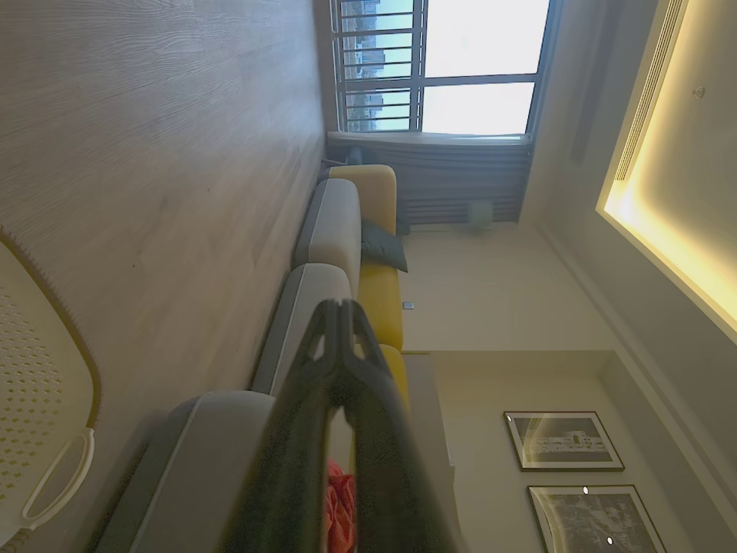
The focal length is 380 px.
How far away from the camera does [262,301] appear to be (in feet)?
5.332

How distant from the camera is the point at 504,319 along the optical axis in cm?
316.0

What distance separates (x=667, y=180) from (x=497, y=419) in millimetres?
2354

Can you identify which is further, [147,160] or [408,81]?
[408,81]

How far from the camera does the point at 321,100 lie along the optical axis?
11.286 ft

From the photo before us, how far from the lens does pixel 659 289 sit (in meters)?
2.890

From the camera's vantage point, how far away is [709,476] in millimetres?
2297

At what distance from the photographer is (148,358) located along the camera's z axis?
2.645 feet

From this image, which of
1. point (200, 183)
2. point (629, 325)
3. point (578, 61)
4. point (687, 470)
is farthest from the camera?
point (578, 61)

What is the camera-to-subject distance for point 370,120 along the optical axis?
411.5cm

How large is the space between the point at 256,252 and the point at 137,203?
2.567 ft

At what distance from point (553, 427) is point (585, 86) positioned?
3322 millimetres

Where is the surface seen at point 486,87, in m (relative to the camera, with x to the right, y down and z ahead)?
(1.302, -2.111, 4.140)

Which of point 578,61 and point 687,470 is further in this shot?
point 578,61

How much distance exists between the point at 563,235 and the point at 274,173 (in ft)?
11.262

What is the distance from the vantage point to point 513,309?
10.711 feet

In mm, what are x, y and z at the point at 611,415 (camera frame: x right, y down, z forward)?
(1880, 1082, 2987)

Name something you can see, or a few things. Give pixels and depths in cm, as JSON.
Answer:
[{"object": "seat", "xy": [198, 461], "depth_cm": 67.5}]
